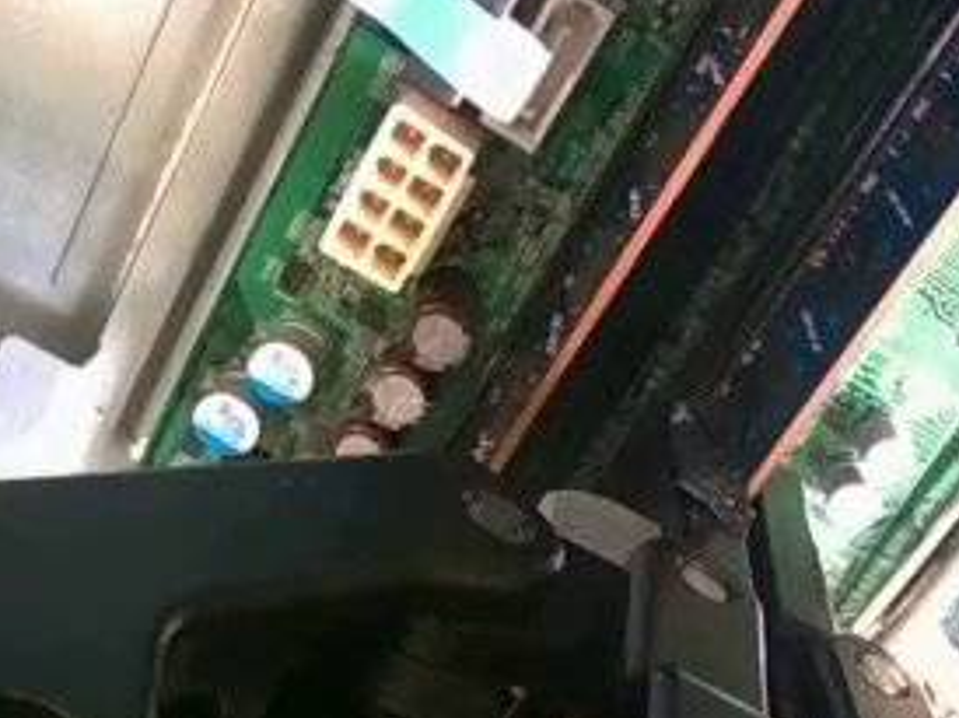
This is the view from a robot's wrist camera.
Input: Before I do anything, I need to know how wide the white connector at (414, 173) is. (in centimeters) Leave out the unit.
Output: 1.1
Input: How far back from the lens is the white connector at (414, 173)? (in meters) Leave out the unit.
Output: 0.148
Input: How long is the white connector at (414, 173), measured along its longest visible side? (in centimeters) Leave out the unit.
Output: 2.0
